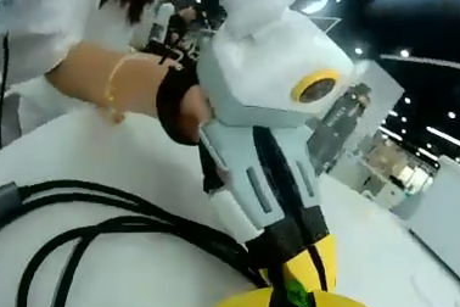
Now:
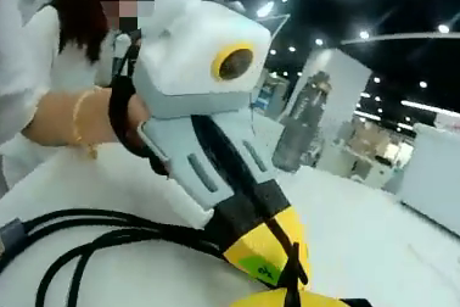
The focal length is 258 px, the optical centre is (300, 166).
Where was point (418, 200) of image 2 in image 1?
[426, 232]
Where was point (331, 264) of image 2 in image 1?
[339, 290]
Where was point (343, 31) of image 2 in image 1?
[387, 45]
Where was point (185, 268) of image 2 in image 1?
[193, 272]
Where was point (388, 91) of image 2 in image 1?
[416, 115]
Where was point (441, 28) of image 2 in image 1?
out of view
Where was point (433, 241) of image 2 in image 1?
[435, 279]
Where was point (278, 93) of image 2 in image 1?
hidden
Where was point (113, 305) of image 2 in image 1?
[109, 304]
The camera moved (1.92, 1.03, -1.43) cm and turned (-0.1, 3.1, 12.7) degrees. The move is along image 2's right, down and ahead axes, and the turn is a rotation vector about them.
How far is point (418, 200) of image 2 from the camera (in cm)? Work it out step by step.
In image 1: (426, 232)
Lens distortion: too large to triangulate
Estimated depth: about 76.7 cm
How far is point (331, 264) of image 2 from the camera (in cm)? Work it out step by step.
In image 1: (339, 290)
Lens distortion: too large to triangulate
Estimated depth: about 23.7 cm
